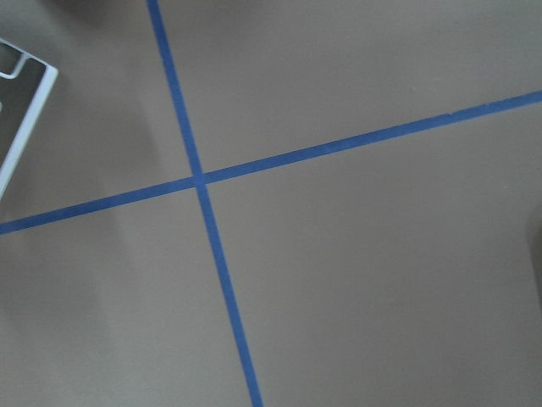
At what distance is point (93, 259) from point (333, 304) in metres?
0.223

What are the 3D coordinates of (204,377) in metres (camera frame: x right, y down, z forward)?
(-0.062, 0.159, 0.364)

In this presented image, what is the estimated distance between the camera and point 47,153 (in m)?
0.356

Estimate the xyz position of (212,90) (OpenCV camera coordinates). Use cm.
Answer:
(-5.2, -10.3, 35.1)

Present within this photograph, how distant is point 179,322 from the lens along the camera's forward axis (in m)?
0.362

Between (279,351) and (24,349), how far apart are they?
0.238 m

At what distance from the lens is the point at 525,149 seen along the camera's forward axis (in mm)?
350

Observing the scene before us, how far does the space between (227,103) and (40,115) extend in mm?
170

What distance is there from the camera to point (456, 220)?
1.161ft

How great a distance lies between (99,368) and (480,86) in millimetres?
430

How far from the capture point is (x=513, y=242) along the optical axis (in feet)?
1.162

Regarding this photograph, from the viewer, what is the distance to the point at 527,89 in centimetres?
34.7

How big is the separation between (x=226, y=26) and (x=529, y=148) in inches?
11.43

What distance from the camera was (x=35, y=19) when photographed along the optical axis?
35.0 centimetres

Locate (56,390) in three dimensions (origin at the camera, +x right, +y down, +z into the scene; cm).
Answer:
(-20.2, 17.3, 36.7)

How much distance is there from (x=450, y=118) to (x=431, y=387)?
9.66 inches

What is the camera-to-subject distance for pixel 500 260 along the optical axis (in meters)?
0.355

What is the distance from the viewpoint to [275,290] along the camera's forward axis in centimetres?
36.0
